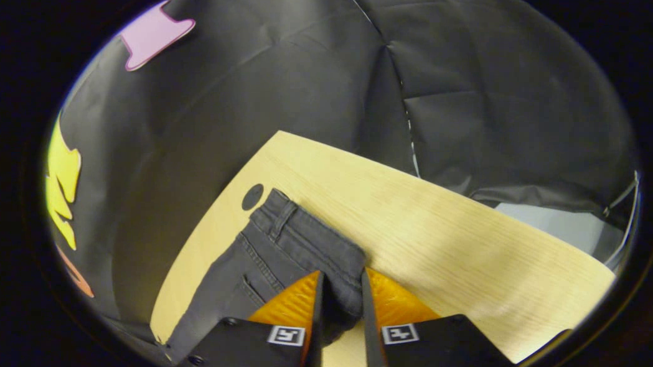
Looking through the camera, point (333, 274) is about 13.9 centimeters away.
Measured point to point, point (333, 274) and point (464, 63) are 62.1 centimeters apart.
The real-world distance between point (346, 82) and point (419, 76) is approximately 23.7 centimeters.
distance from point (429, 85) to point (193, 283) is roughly 82.9 centimeters
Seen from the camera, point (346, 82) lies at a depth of 44.3 centimeters.
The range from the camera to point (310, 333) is 6.3 centimeters.
